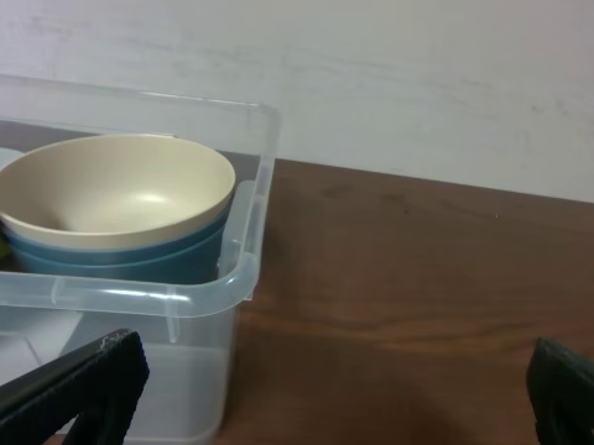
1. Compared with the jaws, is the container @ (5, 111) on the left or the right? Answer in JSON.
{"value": "left"}
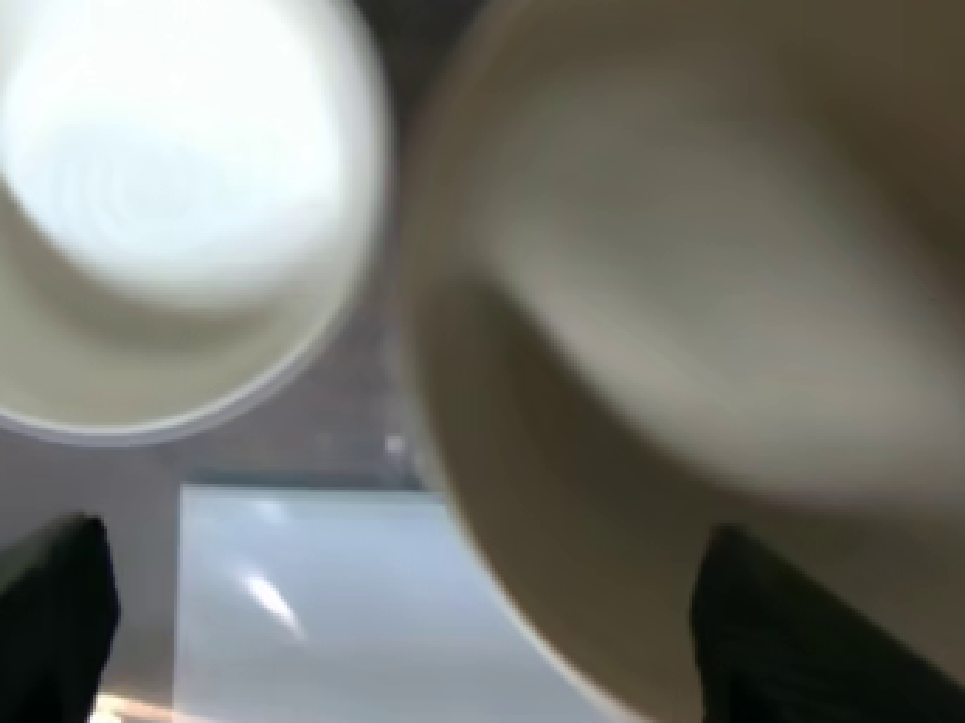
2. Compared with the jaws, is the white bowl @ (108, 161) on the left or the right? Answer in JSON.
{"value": "left"}
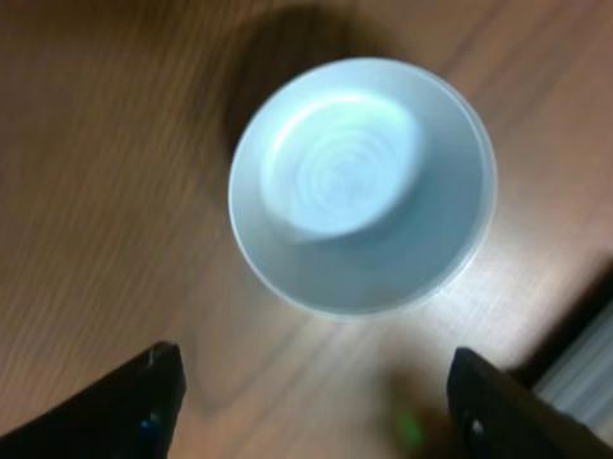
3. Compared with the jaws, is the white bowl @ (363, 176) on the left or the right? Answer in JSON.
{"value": "right"}
